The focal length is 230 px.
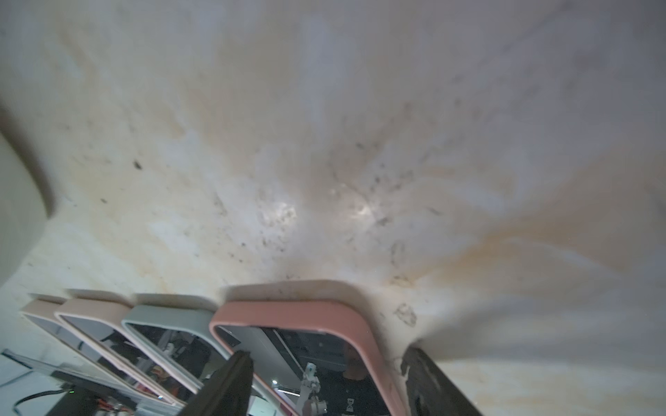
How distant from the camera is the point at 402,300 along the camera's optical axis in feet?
0.26

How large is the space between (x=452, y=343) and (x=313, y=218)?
0.07m

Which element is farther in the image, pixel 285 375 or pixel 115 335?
pixel 115 335

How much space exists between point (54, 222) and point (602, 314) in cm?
20.6

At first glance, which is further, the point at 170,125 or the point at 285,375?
the point at 285,375

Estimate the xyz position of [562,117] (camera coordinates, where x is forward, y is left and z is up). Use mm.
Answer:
(40, -39, 16)

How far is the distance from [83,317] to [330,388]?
170mm

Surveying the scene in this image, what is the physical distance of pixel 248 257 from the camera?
0.09 meters

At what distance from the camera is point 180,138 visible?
0.203 ft

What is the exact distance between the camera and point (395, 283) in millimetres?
74

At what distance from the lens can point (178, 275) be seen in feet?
0.36

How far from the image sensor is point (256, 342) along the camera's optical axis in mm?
104

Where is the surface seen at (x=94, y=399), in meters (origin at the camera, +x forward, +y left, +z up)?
(0.413, 0.418, -0.298)

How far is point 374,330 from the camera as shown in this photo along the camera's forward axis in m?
0.09

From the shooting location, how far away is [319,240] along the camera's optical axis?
0.07 m

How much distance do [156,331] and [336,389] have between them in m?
0.11

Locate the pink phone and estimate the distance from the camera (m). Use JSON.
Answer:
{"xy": [289, 312], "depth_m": 0.091}

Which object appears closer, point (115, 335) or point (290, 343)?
point (290, 343)
